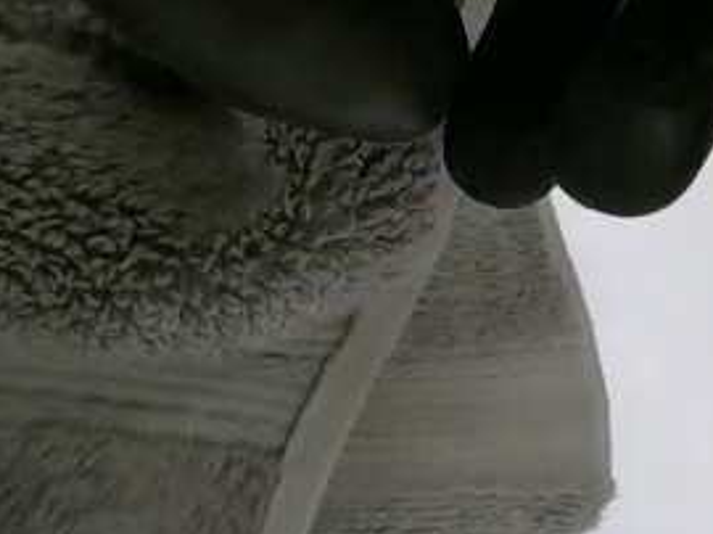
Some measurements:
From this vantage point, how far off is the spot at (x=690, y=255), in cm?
37.9 centimeters.
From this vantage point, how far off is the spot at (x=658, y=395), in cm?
34.2 centimeters.
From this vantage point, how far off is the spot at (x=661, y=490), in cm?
32.8 centimeters.
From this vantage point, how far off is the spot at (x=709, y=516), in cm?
34.3 centimeters.
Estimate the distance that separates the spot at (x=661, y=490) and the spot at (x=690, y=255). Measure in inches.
3.8 inches.
